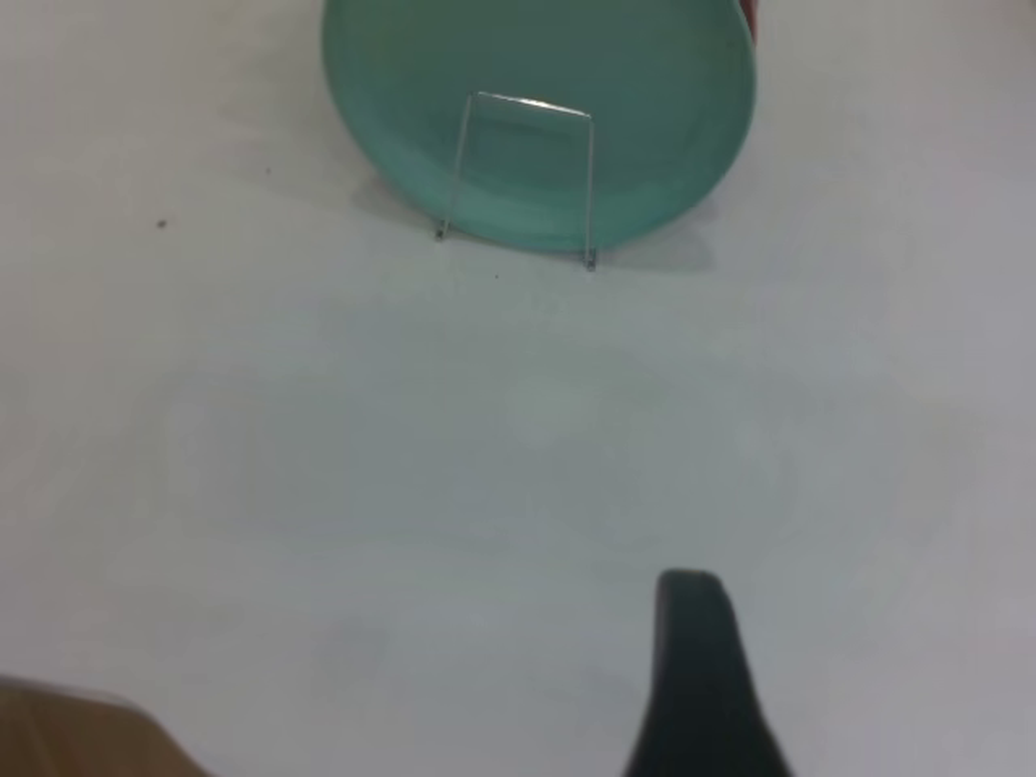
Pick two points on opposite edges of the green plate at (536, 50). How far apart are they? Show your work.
Real span ≈ 20.3 cm
Opposite edges: (352, 134), (747, 134)
Span in pixels = 747 − 352 = 395 px
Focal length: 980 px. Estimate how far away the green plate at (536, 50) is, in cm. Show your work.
Distance = focal length × real span ÷ span in pixels = 980 × 20.3 ÷ 395 = 50.4 cm
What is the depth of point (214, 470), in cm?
46.4
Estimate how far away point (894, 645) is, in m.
0.44
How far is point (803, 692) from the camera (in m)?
0.43
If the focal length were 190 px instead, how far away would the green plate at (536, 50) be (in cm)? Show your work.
Distance = focal length × real span ÷ span in pixels = 190 × 20.3 ÷ 395 = 9.8 cm
